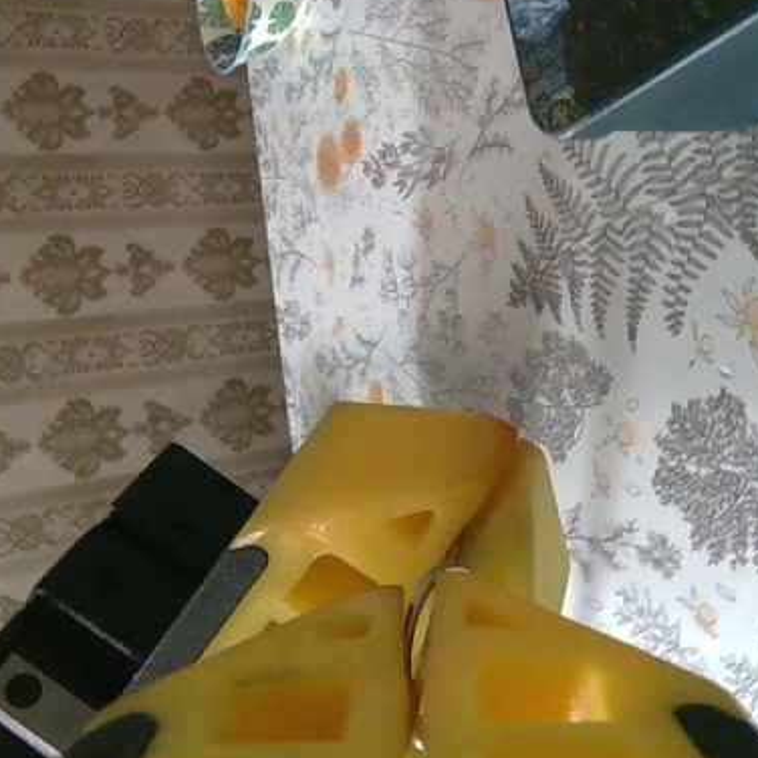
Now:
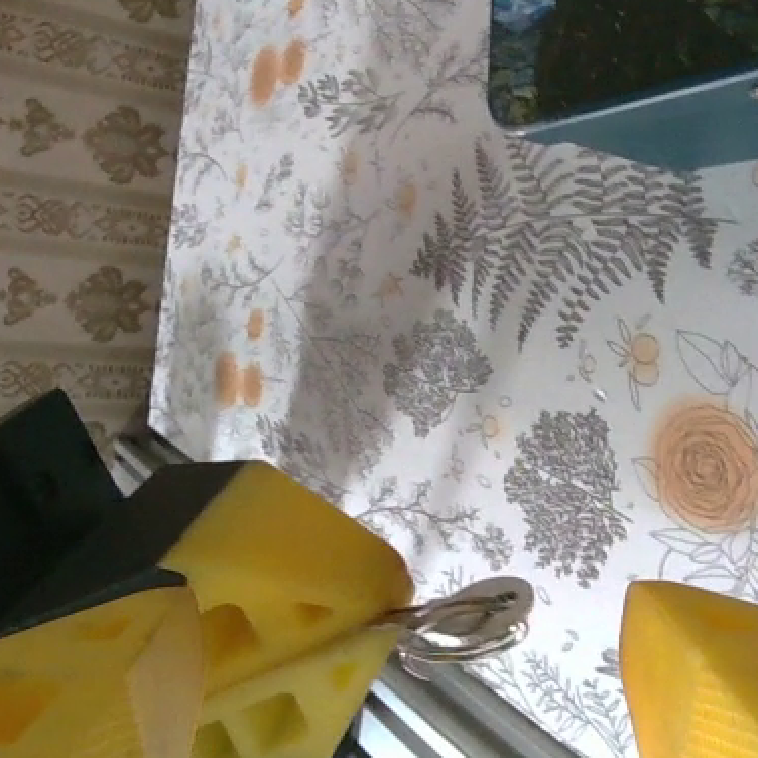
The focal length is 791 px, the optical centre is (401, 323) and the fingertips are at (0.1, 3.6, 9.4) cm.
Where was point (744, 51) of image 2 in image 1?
out of view
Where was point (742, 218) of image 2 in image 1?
out of view
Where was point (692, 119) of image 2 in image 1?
[734, 70]
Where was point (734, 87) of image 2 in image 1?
out of view
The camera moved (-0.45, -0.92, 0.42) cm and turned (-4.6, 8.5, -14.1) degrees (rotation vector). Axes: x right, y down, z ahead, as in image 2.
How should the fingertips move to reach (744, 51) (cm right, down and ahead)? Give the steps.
Match in image 1: out of view, so can't triangulate
Depth: about 16.1 cm
Right of the camera = (x - centre x) * depth / focal length = (744 - 401) * 16.1 / 791 = 7.0 cm
Down from the camera = (y - centre y) * depth / focal length = (51 - 323) * 16.1 / 791 = -5.5 cm
Offset = (right, down, depth) - fingertips = (7.0, -5.5, 16.1) - (0.1, 3.6, 9.4) = (6.9, -9.1, 6.7) cm
Is that point where the fingertips would close? no
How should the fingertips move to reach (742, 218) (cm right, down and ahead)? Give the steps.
Match in image 1: out of view, so can't triangulate
Depth: about 23.9 cm
Right of the camera = (x - centre x) * depth / focal length = (742 - 401) * 23.9 / 791 = 10.3 cm
Down from the camera = (y - centre y) * depth / focal length = (218 - 323) * 23.9 / 791 = -3.2 cm
Offset = (right, down, depth) - fingertips = (10.3, -3.2, 23.9) - (0.1, 3.6, 9.4) = (10.2, -6.8, 14.5) cm
Is that point where the fingertips would close? no
